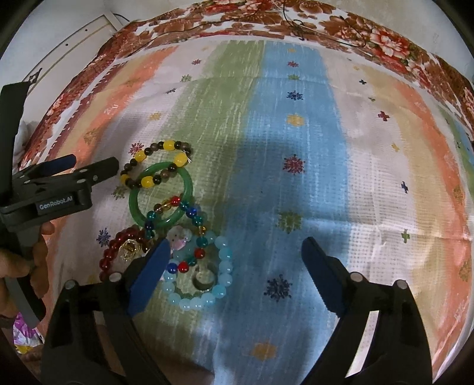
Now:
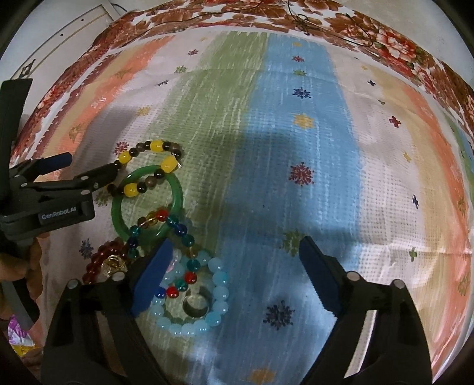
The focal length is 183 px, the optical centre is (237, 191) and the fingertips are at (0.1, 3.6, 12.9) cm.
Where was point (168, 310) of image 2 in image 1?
[179, 287]
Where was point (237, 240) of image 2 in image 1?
[239, 220]
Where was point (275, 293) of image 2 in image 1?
[274, 267]
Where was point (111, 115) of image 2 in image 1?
[124, 120]
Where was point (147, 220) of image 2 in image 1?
[162, 206]
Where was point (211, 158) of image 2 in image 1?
[216, 154]
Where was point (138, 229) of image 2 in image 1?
[154, 214]
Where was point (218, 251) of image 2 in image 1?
[223, 231]
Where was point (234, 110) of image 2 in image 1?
[235, 114]
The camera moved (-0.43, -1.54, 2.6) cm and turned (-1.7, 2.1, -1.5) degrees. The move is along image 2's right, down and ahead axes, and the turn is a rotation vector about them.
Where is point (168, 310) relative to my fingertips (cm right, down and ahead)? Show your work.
In image 1: (179, 287)
Lens distortion: too large to triangulate
Estimated depth: about 11.3 cm
Right of the camera: about -5.4 cm
Down from the camera: about 9.3 cm
From the fingertips = (right, down, depth) - fingertips = (-5.4, 9.3, 11.3) - (0.1, 3.6, 12.9) = (-5.5, 5.7, -1.6) cm
Between the fingers? no
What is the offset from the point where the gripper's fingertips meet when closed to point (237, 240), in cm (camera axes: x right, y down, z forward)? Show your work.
In image 1: (239, 220)
Lens distortion: small
Corrected for the turn = (239, 220) rotated by (1.7, -2.1, 1.5) degrees = (232, 214)
Shift in y = 214 - 240 = -26 px
Pixels from centre = 214 - 191 = 23 px
Depth = (focal length * move down - pixels from centre * move ahead) / shift = (183 * (-1.54) - 23 * 2.6) / (-26) = (-281.82 - 59.8) / (-26) = -341.62 / (-26) = 13.1 cm
Right of the camera = (x - centre x) * depth / focal length = (237 - 237) * 13.1 / 183 = 0.0 cm
Down from the camera = (y - centre y) * depth / focal length = (240 - 191) * 13.1 / 183 = 3.5 cm
From the fingertips = (right, down, depth) - fingertips = (0.0, 3.5, 13.1) - (0.1, 3.6, 12.9) = (-0.1, -0.1, 0.2) cm
Between the fingers? yes
